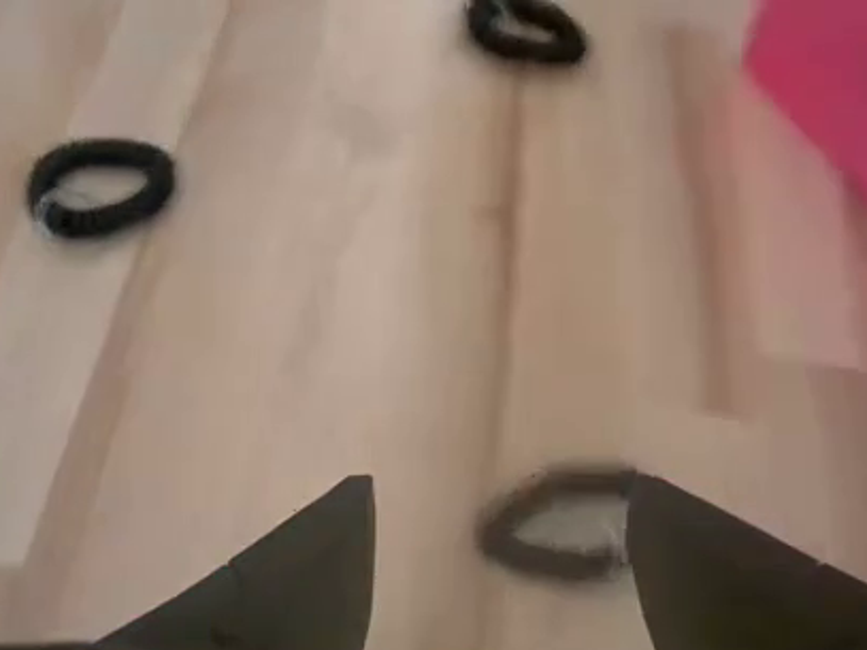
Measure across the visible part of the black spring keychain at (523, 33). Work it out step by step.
Actual size ≈ 5.1 cm
Edge pixels: (469, 33), (582, 33)
Size in pixels = 582 - 469 = 113 px
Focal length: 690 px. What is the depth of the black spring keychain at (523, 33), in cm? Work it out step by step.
Depth = focal length × actual size / size in pixels = 690 × 5.1 / 113 = 31.1 cm
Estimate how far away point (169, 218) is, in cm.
26.0
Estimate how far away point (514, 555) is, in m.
0.215
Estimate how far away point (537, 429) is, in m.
0.234
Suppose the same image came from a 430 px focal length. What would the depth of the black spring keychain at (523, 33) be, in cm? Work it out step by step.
Depth = focal length × actual size / size in pixels = 430 × 5.1 / 113 = 19.4 cm
